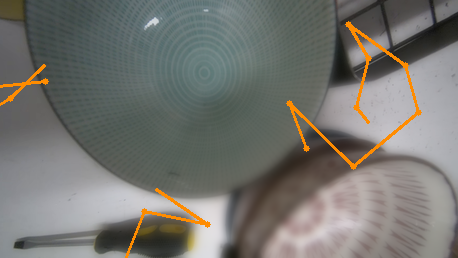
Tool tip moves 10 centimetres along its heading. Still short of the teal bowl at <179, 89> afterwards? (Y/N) N.
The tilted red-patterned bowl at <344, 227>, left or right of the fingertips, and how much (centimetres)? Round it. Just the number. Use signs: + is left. -8
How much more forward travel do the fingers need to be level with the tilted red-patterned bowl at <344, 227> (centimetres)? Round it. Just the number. 3
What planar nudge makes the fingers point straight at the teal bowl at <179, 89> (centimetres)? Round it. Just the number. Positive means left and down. 4, -7
